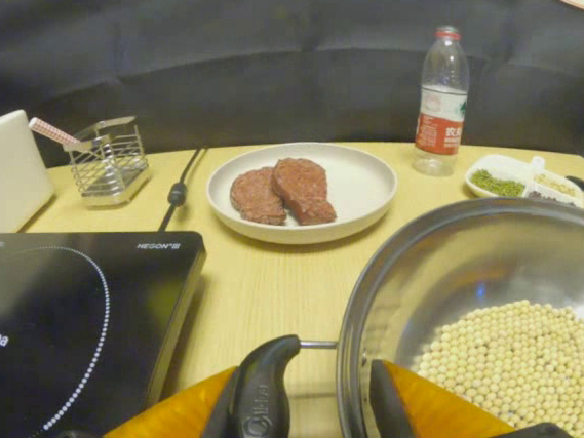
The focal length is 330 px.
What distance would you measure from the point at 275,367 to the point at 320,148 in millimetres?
366

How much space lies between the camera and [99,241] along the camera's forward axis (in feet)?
0.79

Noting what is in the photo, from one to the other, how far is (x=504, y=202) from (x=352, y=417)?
203 mm

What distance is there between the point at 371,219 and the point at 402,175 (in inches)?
6.55

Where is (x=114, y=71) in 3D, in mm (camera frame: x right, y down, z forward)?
(-314, -298, 462)

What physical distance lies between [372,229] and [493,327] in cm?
17.0

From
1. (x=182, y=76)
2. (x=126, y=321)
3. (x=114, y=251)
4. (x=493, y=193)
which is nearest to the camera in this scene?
(x=126, y=321)

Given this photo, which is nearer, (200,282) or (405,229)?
(405,229)

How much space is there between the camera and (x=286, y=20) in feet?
1.41

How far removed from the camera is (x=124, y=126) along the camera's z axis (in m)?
0.41

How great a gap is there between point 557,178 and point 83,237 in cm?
61.5

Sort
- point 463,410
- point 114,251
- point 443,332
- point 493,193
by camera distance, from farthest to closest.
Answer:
point 493,193, point 114,251, point 443,332, point 463,410

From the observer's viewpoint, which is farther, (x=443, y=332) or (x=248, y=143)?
(x=248, y=143)

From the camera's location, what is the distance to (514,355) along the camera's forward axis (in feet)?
0.57

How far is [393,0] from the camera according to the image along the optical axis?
0.40m

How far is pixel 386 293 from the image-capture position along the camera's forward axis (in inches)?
6.90

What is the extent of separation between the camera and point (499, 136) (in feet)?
1.68

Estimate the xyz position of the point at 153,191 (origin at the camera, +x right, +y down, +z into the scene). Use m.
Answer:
(-0.198, -0.046, 0.438)

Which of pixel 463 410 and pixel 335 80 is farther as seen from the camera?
pixel 335 80

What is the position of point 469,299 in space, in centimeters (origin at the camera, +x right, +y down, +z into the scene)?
(13.5, 6.8, 21.7)

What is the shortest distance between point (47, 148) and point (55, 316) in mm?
580

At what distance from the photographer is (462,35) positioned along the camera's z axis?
1.369 feet

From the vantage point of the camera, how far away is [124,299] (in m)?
0.19
